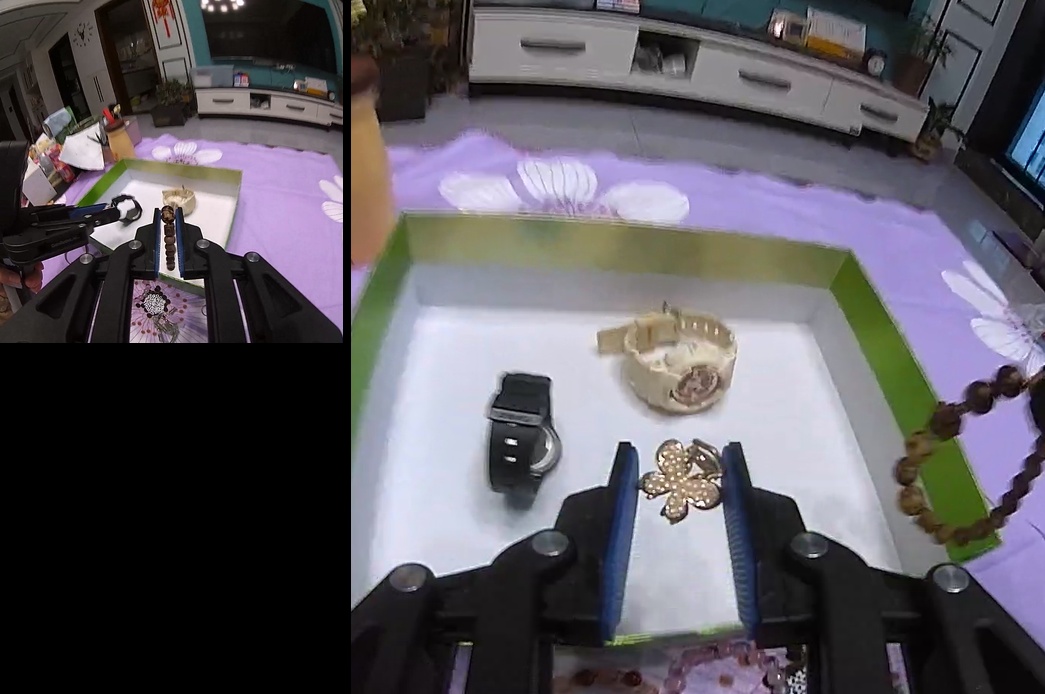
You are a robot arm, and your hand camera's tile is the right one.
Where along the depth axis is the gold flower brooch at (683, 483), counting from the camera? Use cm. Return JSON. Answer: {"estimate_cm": 11.9}
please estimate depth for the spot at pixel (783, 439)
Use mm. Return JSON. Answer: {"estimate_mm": 270}
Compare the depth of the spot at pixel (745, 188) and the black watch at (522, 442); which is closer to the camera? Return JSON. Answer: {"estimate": "black watch at (522, 442)"}
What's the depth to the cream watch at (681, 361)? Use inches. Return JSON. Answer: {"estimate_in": 9.4}
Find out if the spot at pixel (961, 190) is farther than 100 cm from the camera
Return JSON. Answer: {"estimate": true}
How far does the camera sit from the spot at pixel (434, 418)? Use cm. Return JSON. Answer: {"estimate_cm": 21.7}
